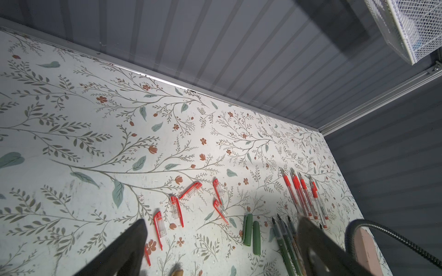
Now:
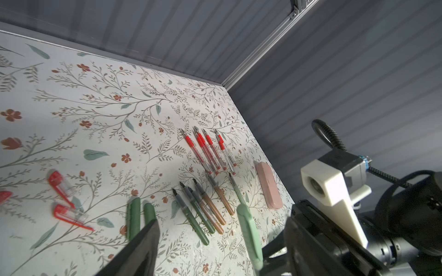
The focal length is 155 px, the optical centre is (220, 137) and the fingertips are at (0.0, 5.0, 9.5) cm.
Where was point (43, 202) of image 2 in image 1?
[210, 194]
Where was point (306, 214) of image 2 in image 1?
out of view
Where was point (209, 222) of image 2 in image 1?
[298, 262]
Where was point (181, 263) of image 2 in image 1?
out of view
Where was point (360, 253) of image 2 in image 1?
out of view
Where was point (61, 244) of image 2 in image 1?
[214, 224]
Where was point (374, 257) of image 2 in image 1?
out of view
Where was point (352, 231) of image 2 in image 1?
out of view
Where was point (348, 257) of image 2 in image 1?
out of view
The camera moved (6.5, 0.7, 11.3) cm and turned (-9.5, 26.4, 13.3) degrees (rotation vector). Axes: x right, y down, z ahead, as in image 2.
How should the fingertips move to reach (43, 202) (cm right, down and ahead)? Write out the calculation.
In image 1: (210, 194)
Lens distortion: small
With the camera's turn undone = (210, 194) rotated by (9.5, -26.4, -13.3) degrees = (146, 181)
Parallax in x = 146 - 43 = 103 px
Pixels from centre = 146 - 220 = -74 px
Depth = (focal length * move right - pixels from centre * move ahead) / parallax = (155 * 6.5 - (-74) * 11.3) / 103 = (1007.5 - (-836.2)) / 103 = 1843.7 / 103 = 17.9 cm
Right of the camera: about -20.6 cm
Down from the camera: about 7.0 cm
Offset = (right, down, depth) - fingertips = (-20.6, 7.0, 17.9) - (0.0, 5.0, 9.5) = (-20.6, 2.0, 8.4) cm
Would closing now pinch that exact spot? no
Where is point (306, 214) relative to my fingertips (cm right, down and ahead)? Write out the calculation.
In image 1: out of view, so can't triangulate
Estimated depth: about 19.6 cm
Right of the camera: about 10.8 cm
Down from the camera: about 9.1 cm
Offset = (right, down, depth) - fingertips = (10.8, 9.1, 19.6) - (0.0, 5.0, 9.5) = (10.8, 4.1, 10.1) cm
Would closing now pinch that exact spot? no
